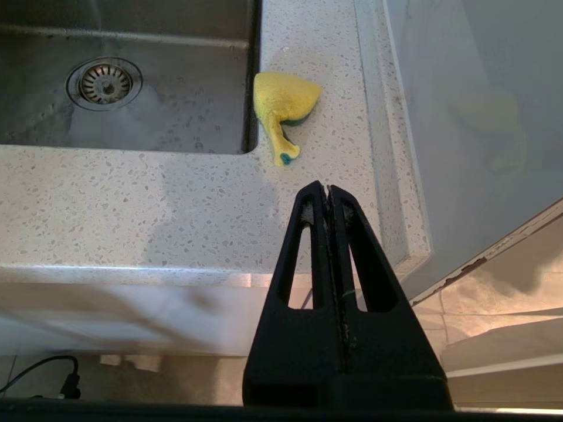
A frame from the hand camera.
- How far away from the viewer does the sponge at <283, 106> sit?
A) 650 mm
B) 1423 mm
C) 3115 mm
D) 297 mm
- D)
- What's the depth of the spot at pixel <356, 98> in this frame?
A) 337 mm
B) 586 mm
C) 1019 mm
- A)
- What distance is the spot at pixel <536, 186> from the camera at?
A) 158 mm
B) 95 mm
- A)
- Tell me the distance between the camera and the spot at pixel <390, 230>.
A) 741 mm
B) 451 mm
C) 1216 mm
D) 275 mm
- D)
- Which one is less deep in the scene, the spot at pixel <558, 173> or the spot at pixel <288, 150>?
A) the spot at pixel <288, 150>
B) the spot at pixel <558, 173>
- B)
